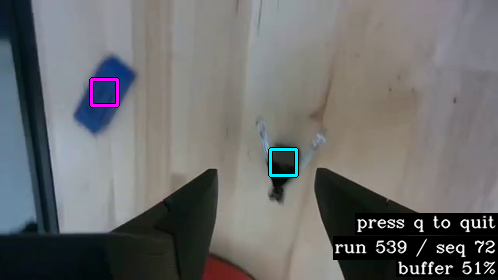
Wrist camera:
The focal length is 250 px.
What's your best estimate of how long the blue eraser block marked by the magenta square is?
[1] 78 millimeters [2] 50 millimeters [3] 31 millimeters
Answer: 2
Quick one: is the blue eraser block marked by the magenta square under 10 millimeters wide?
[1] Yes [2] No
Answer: 2
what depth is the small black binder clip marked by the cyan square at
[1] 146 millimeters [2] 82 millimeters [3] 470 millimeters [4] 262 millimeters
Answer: 1
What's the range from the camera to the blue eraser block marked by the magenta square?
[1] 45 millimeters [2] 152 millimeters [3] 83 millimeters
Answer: 2
